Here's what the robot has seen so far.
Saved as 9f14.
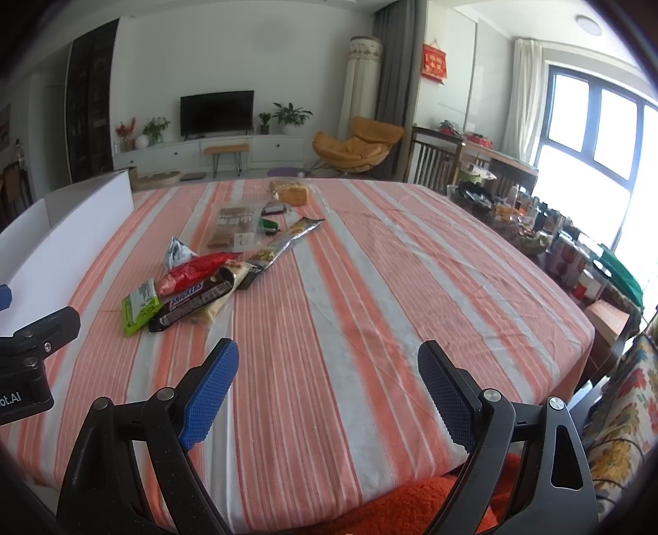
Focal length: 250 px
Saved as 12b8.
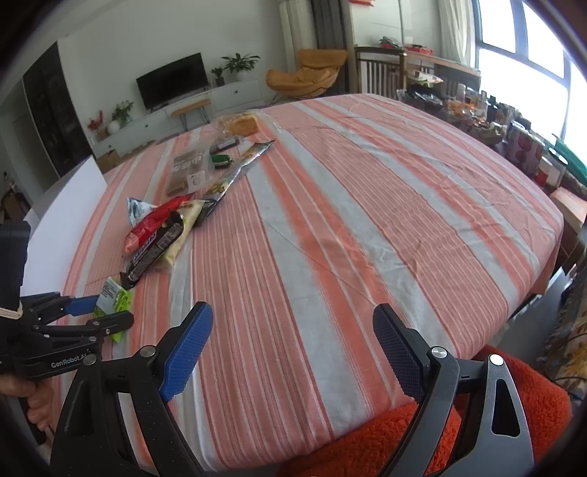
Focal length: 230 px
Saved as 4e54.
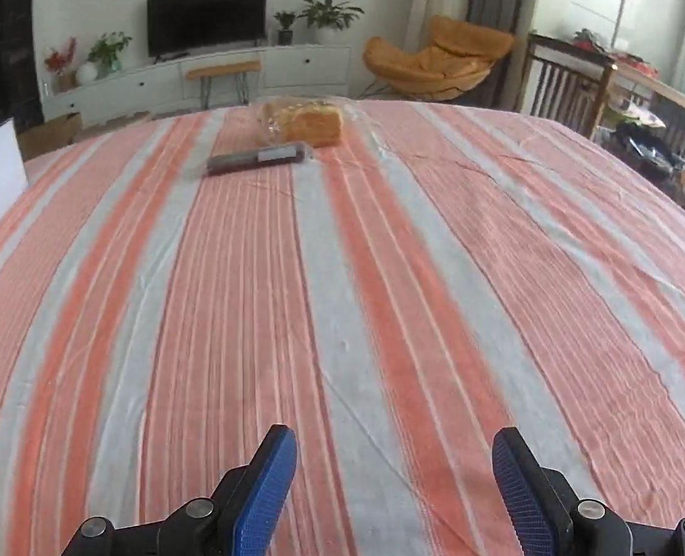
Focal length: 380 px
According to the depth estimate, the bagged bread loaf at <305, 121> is 36.0 cm from the camera.
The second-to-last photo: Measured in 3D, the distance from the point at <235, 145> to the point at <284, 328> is 37.4 cm.
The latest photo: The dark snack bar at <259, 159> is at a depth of 33.9 cm.
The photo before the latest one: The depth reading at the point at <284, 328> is 16.3 cm.
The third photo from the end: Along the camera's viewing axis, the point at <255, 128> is 252.9 cm out.
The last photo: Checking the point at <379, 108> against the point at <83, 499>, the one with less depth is the point at <83, 499>.
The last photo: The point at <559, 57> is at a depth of 174.6 cm.
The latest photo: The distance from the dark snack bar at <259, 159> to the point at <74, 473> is 29.0 cm.
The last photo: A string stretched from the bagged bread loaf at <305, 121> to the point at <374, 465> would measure 32.4 cm.
